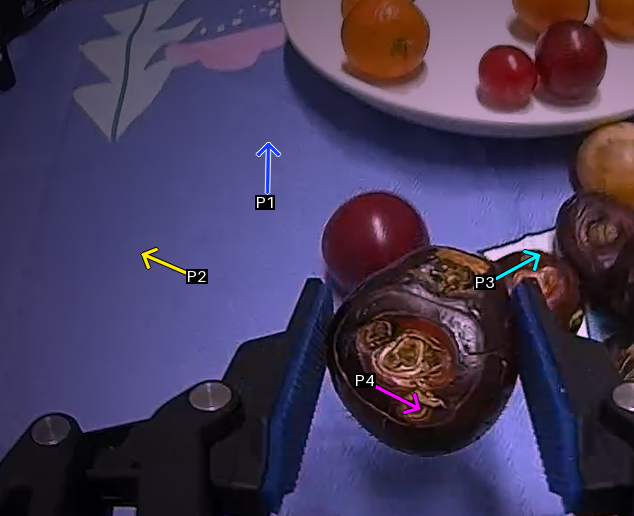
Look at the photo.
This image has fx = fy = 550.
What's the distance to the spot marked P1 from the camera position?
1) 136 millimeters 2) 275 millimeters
2
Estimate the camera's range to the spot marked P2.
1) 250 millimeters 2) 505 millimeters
1
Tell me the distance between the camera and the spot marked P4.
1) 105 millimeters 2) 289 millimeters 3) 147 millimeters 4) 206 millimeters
1
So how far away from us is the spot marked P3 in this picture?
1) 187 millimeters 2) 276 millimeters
1
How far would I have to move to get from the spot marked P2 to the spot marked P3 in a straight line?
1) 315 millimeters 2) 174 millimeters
2
